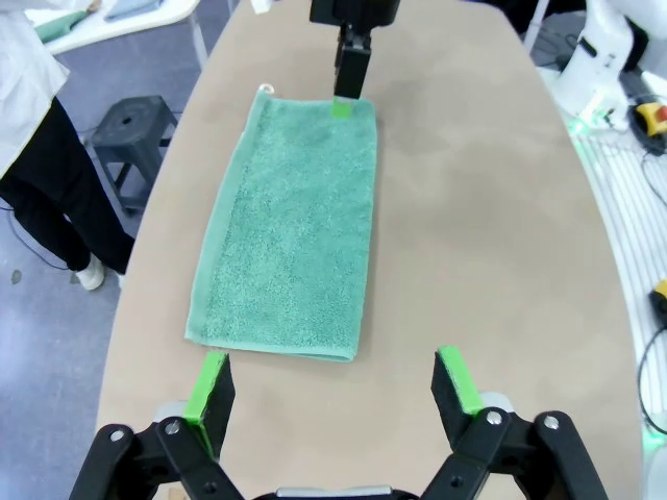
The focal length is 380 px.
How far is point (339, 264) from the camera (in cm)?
39.2
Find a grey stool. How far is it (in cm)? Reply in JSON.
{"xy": [128, 138], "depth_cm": 115.0}
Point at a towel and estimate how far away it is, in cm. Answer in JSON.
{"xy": [278, 286], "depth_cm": 38.1}
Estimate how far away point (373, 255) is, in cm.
39.9
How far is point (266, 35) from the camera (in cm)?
61.1
